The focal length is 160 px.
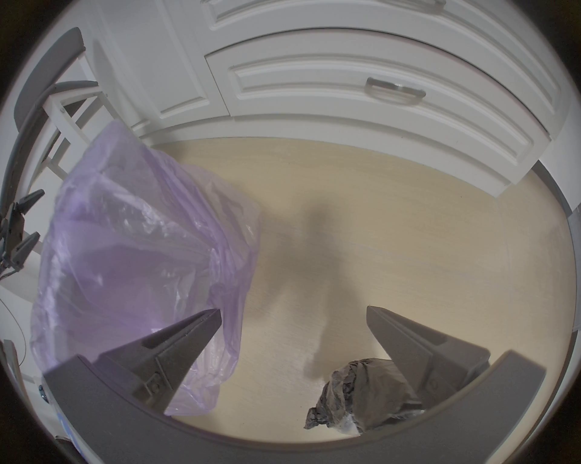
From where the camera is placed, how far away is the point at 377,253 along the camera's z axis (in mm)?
241

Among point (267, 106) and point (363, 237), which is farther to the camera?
point (267, 106)

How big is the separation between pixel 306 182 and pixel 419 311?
1.053ft

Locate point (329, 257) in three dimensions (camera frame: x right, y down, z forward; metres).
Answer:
(0.064, 0.042, 0.253)

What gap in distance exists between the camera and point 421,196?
270 mm

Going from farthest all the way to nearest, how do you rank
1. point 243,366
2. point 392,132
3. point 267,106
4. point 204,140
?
point 204,140, point 267,106, point 392,132, point 243,366

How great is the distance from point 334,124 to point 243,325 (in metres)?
0.449

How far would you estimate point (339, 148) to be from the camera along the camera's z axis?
0.356m

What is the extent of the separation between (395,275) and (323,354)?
167 mm

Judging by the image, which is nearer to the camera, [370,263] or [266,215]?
[370,263]

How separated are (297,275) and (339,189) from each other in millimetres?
190

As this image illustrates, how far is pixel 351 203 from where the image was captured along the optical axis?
28.8 cm

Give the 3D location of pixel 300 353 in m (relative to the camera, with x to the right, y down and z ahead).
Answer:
(0.014, 0.177, 0.194)

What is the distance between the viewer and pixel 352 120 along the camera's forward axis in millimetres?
288

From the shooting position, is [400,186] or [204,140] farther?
[204,140]

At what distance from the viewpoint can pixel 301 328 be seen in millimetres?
211

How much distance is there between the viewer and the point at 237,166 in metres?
0.383

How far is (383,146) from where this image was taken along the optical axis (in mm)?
313

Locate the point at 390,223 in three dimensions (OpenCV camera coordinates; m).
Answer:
(0.184, -0.016, 0.258)

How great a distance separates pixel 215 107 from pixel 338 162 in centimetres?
37.7

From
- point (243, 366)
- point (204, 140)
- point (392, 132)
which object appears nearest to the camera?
point (243, 366)

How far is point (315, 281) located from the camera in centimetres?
24.1

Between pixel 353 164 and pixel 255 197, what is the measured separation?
0.232m
